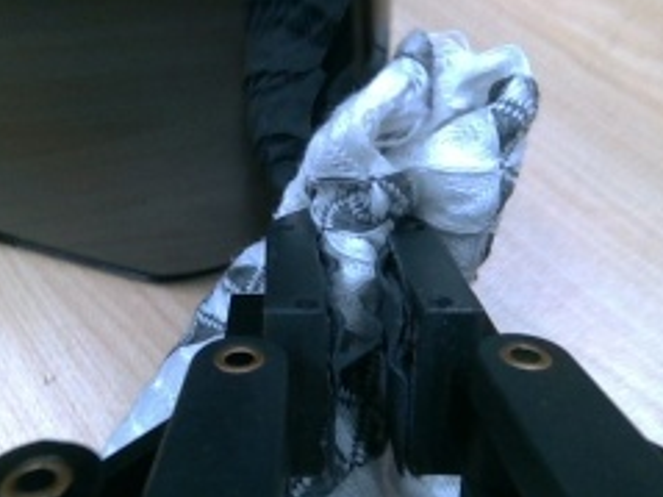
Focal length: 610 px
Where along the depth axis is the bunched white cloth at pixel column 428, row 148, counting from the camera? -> 0.093 m.
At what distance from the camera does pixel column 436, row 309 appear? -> 0.075 m.
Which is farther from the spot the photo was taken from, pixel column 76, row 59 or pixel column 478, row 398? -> Pixel column 76, row 59.
